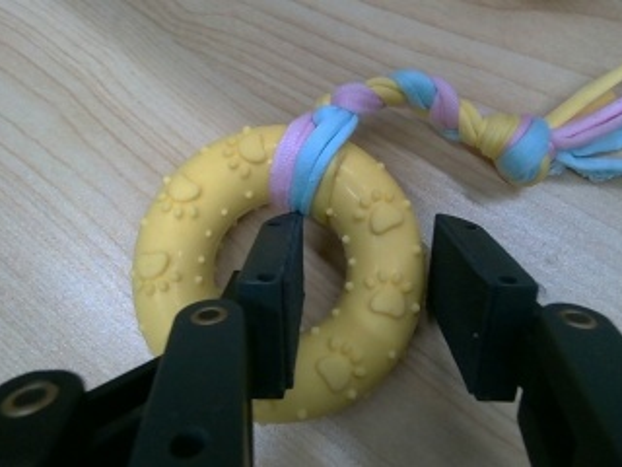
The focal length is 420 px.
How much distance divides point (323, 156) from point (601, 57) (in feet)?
0.303

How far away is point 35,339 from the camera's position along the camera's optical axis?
0.115 m

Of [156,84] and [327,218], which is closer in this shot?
[327,218]

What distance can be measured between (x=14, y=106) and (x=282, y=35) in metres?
0.083

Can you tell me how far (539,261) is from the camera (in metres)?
0.108

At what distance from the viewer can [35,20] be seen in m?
0.136

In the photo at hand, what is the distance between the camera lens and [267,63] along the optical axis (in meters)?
0.126

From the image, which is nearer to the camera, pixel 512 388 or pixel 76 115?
pixel 512 388

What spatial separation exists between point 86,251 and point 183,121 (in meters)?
0.045

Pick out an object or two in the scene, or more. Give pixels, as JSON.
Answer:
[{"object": "yellow ring", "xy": [185, 242]}]

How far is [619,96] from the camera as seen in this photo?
11.5 cm

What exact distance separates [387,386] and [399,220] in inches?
1.67

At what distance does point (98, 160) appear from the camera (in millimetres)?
124

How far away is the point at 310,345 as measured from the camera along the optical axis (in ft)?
0.299

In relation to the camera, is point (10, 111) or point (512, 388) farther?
point (10, 111)

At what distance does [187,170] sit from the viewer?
0.326 ft

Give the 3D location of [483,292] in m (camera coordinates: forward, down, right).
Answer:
(0.069, 0.010, 0.029)

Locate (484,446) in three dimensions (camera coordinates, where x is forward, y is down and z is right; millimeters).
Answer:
(100, 52, 42)
